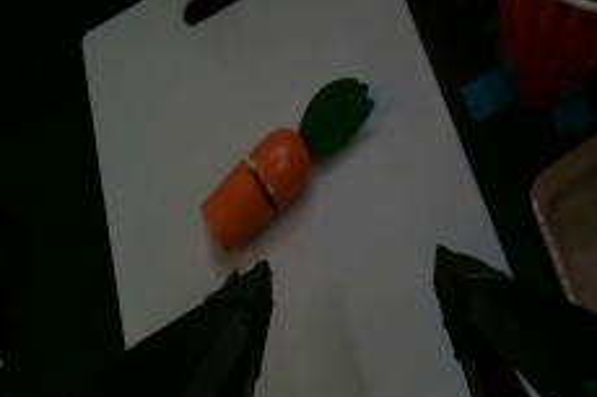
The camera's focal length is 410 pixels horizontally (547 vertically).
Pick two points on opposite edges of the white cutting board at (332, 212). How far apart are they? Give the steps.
Actual size ≈ 26.0 cm
Opposite edges: (120, 295), (466, 161)
Size in the image = √((466 - 120)² + (295 - 161)²) = 371 px
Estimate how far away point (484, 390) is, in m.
0.113
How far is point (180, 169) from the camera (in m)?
0.315
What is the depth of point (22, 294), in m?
0.312
